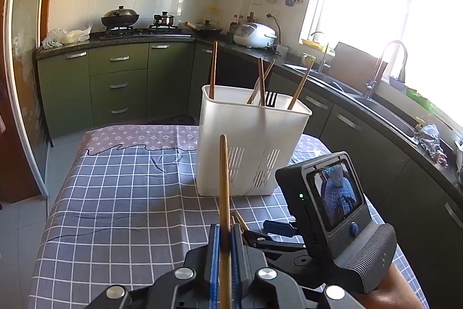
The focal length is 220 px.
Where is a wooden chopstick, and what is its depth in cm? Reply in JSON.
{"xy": [295, 98], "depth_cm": 30.0}
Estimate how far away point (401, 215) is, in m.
0.65
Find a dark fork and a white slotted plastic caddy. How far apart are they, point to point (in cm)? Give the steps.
Dark fork: pixel (271, 95), depth ≈ 29.9 cm
White slotted plastic caddy: pixel (263, 137), depth ≈ 27.6 cm
Difference across the image ≈ 7.1 cm
Depth difference = 29.9 - 27.6 = 2.3 cm
Distance = √(difference across the image² + depth difference²) = √(7.1² + 2.3²) = 7.5 cm
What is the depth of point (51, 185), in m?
1.12
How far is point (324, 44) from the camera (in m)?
1.27
